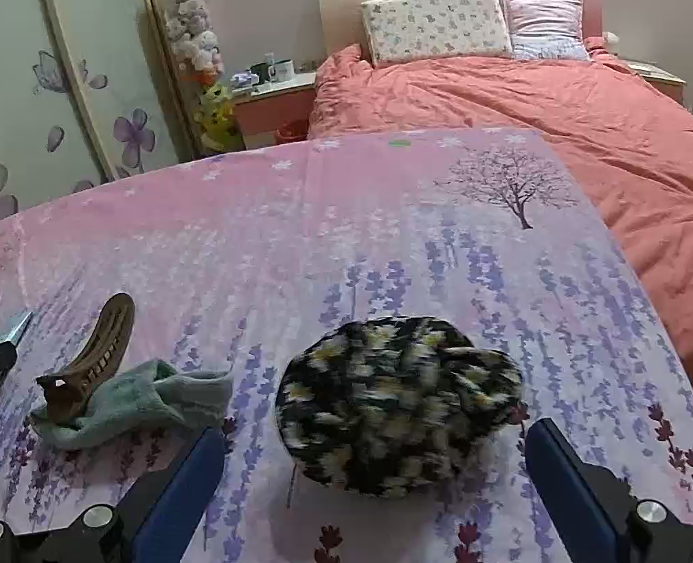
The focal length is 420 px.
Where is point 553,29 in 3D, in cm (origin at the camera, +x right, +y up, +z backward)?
(97.1, 125.4, -162.5)

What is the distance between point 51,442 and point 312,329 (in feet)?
0.512

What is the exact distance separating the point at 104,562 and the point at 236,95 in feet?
6.854

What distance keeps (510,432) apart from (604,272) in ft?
0.411

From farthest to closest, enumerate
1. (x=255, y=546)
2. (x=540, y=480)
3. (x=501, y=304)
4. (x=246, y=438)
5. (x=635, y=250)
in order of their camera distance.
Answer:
(x=635, y=250) → (x=501, y=304) → (x=246, y=438) → (x=255, y=546) → (x=540, y=480)

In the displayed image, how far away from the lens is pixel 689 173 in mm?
780

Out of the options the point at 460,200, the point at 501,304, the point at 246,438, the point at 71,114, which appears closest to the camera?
the point at 246,438

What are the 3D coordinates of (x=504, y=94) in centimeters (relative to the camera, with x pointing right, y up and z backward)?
(52.5, 65.1, -128.5)

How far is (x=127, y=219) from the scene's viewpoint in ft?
1.202

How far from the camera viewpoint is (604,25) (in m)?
1.737

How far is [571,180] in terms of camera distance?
303 mm

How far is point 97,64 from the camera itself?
137.2cm

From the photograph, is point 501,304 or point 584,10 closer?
point 501,304

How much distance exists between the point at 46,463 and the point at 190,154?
238.4cm

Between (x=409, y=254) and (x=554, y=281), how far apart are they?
88mm

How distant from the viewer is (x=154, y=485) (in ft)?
0.265

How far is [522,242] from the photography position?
0.250 metres

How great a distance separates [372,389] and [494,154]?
292 mm

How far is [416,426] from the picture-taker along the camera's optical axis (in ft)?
0.413

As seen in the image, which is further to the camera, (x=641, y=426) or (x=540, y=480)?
(x=641, y=426)

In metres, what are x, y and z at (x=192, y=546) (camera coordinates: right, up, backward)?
(-0.064, -0.104, -0.138)

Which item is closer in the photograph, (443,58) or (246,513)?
(246,513)

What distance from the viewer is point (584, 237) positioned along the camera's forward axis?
246mm
